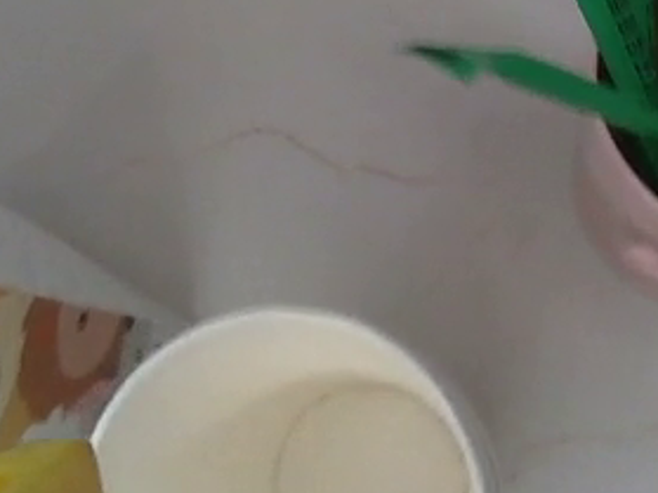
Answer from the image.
[INFO] depth to the spot at [62, 36]: 15.3 inches
[INFO] dist the spot at [307, 171] to the spot at [62, 36]: 4.9 inches
[INFO] the spot at [159, 477] depth estimate: 8.8 inches
